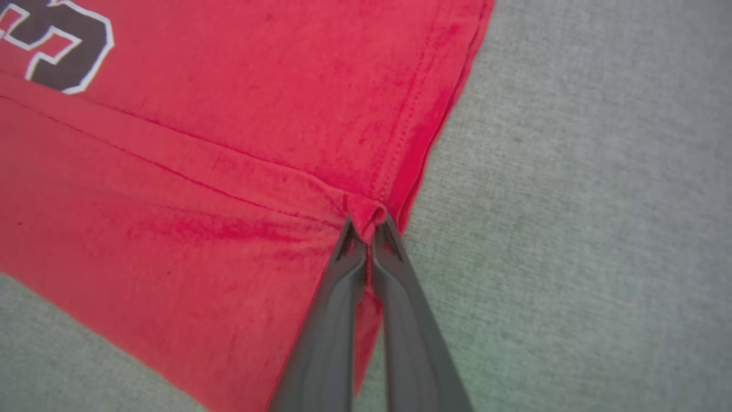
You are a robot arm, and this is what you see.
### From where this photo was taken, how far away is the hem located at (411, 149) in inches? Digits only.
4

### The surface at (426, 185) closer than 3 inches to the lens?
No

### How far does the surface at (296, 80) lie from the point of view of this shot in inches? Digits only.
4

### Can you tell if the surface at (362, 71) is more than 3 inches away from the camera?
Yes

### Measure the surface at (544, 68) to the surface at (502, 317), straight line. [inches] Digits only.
4

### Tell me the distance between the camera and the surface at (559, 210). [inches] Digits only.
4

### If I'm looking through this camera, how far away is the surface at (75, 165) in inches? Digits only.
4

